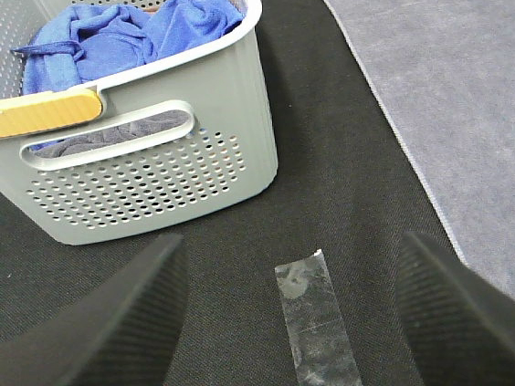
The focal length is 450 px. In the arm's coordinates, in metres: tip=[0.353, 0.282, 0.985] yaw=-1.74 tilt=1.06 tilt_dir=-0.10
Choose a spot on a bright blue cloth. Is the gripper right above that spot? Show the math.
Bright blue cloth: at (120, 30)
Going straight down, the gripper lands: below the image
Error right in the image ≈ -0.204 m
Error up in the image ≈ 0.363 m
Image right, in the arm's axes = (cos(yaw), sin(yaw)) = (cos(-1.74), sin(-1.74)) = (-0.168, -0.986)
Image up, in the arm's axes = (-sin(yaw), cos(yaw)) = (0.986, -0.168)
Move = error right × image right + error up × image up = -0.204 × (-0.168, -0.986) + 0.363 × (0.986, -0.168) = (0.392, 0.140) m
Target = tip + move = (0.353, 0.282) + (0.392, 0.140) = (0.745, 0.422) m
Distance to move = √(0.392² + 0.140²) = 0.416 m
Lined up (within 0.02 m)? 0.416 ≥ 0.02, so no
